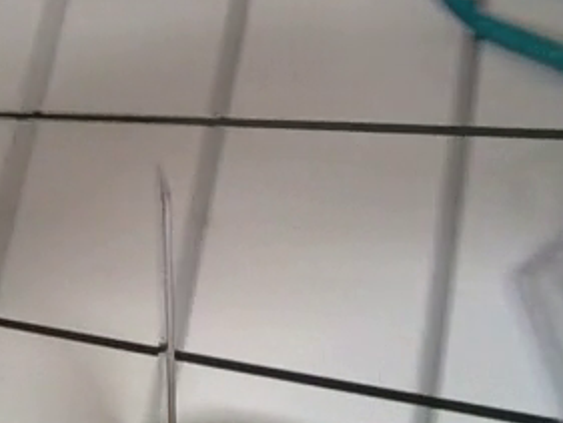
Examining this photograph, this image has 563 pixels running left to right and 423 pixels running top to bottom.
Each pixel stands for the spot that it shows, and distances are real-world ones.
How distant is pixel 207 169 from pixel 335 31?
78mm

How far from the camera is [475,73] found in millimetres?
312

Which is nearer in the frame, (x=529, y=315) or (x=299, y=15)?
(x=529, y=315)

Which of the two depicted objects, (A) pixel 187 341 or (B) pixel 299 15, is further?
(B) pixel 299 15

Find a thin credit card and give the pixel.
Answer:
(167, 309)

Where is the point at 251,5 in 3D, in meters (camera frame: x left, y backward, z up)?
(0.014, -0.351, 0.091)

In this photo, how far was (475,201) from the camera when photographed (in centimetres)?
29.9

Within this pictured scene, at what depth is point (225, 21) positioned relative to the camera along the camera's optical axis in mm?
352

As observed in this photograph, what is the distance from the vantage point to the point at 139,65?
36.0 centimetres

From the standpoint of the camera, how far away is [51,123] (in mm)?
366

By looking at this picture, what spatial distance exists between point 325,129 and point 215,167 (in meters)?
0.048

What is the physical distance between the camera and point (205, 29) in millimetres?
355

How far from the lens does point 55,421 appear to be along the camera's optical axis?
32.3 cm

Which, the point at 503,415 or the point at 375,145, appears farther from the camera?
the point at 375,145

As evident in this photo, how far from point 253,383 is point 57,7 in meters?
0.212

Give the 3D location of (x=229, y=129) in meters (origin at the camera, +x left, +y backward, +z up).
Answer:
(0.023, -0.337, 0.035)

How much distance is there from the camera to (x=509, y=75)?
30.8 cm

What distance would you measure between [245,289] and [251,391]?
0.130 feet
